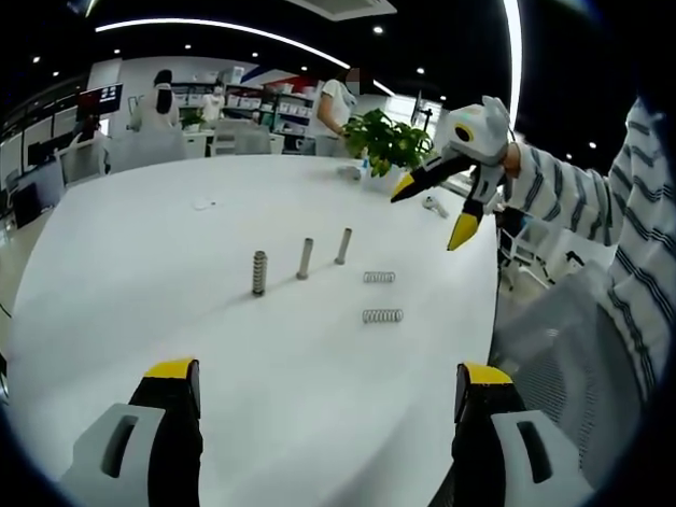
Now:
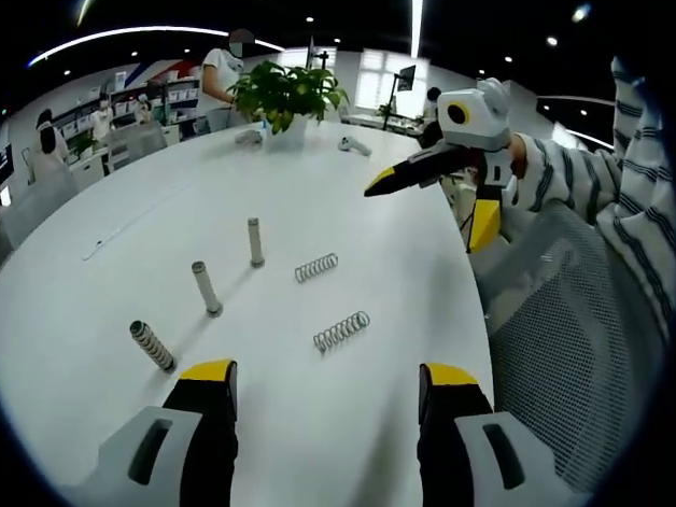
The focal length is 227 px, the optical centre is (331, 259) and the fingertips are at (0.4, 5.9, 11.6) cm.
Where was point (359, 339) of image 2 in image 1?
[392, 325]
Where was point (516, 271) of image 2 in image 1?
[527, 330]
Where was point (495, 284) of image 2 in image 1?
[508, 337]
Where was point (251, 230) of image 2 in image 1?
[345, 236]
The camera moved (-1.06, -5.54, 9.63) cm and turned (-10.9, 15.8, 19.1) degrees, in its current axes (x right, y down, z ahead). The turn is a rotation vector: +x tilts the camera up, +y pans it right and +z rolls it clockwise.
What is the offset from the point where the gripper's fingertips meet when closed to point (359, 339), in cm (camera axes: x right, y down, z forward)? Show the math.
In image 1: (392, 325)
Lens distortion: small
Without the rotation = (392, 325) rotated by (10.9, -15.8, -19.1) degrees = (338, 267)
Disparity in y = 267 - 339 = -72 px
Pixels from centre = 267 - 259 = 8 px
Depth = (focal length * move down - pixels from centre * move ahead) / disparity = (227 * (-5.54) - 8 * 9.63) / (-72) = (-1257.58 - 77.04) / (-72) = -1334.62 / (-72) = 18.5 cm
Right of the camera ~ 2.4 cm
Down from the camera ~ 6.9 cm
Offset = (right, down, depth) - fingertips = (2.4, 6.9, 18.5) - (0.4, 5.9, 11.6) = (2.0, 1.0, 6.9) cm
Would the fingertips close on that exact spot? no
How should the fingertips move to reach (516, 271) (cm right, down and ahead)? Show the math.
In image 1: (527, 330)
Lens distortion: too large to triangulate
Depth by eye ~ 22.6 cm
Right of the camera ~ 24.3 cm
Down from the camera ~ 1.6 cm
Offset = (right, down, depth) - fingertips = (24.3, 1.6, 22.6) - (0.4, 5.9, 11.6) = (23.9, -4.3, 11.0) cm
Would the fingertips close on that exact spot? no
